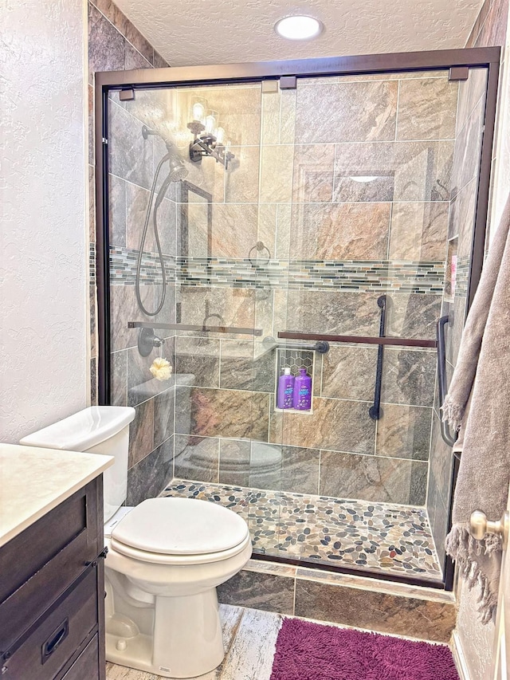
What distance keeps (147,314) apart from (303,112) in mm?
1286

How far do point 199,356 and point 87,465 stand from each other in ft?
4.21

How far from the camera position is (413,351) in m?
2.46

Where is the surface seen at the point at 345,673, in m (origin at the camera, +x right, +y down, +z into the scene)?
(0.32, 1.16, 1.59)

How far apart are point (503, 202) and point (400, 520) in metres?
1.65

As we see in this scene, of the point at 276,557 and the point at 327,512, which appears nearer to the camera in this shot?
the point at 276,557

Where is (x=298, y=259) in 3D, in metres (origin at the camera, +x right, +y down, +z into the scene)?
(0.24, -0.44, 2.51)

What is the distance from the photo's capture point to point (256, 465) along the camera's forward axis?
2.30m

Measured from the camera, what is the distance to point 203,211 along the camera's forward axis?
227 cm

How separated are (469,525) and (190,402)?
1.80 meters

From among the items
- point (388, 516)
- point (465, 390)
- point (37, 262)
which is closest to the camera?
point (465, 390)

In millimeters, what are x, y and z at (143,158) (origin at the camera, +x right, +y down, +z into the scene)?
(-512, -831, 2082)

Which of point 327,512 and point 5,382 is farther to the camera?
point 327,512

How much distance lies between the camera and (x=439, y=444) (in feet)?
7.11

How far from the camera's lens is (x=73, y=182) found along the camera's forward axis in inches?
67.1

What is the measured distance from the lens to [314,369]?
2572 millimetres

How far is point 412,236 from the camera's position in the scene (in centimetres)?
240

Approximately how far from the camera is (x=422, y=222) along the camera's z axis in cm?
238

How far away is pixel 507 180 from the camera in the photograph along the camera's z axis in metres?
1.35

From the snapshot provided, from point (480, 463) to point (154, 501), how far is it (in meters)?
1.31

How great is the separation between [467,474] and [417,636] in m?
1.27

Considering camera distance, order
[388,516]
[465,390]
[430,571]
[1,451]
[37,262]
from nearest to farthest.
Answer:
[465,390] < [1,451] < [37,262] < [430,571] < [388,516]
